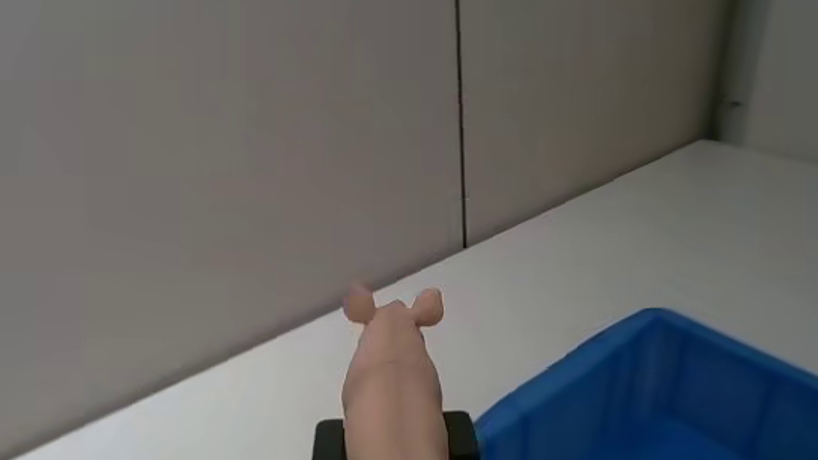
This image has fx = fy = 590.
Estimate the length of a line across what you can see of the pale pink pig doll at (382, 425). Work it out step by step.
Real size: about 2.7 cm
Edge pixels: (344, 427), (442, 422)
Apparent size = sqrt((442 - 344)^2 + (427 - 422)^2) = 98 px
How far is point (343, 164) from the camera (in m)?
0.465
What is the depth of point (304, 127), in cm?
43.4
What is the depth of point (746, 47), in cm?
69.2
